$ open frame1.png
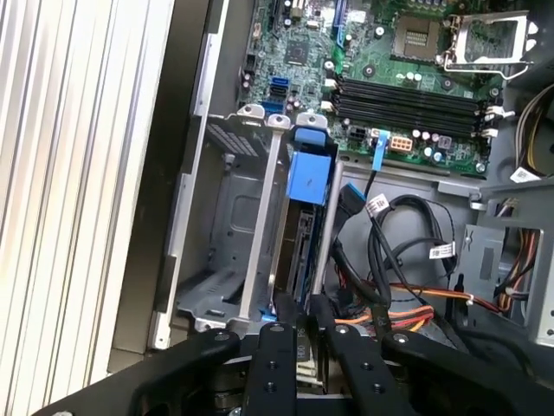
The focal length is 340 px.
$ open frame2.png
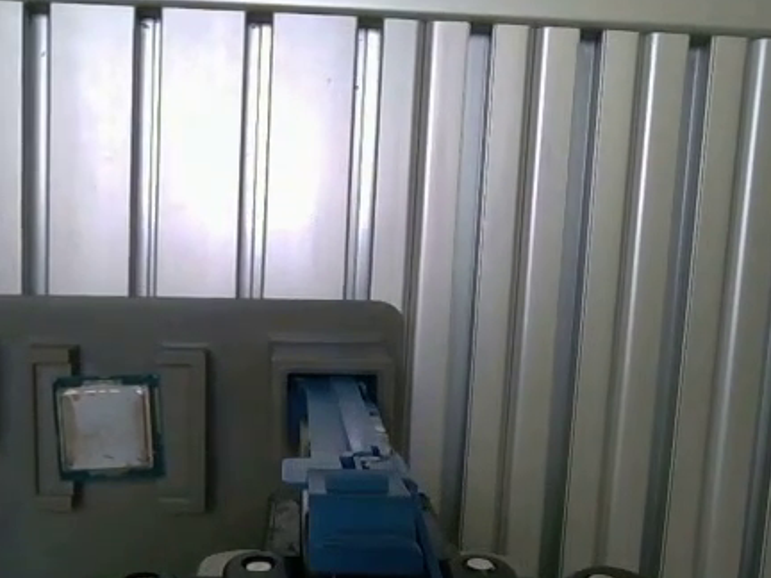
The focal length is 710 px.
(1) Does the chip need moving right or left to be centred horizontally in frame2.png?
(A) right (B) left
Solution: A
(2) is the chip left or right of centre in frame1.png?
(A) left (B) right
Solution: B
